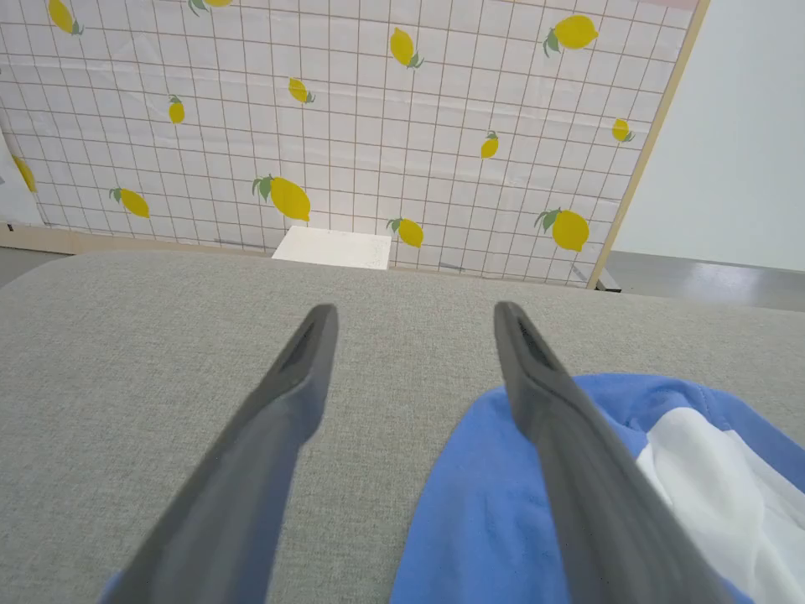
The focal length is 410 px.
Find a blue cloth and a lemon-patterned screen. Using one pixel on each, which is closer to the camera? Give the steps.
Blue cloth: pixel (476, 512), depth ≈ 18.3 cm
Lemon-patterned screen: pixel (334, 127), depth ≈ 76.9 cm
Depths: 18.3 < 76.9
Answer: blue cloth
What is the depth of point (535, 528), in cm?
17.8
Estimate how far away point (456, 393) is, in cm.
25.2
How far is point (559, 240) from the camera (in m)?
0.878
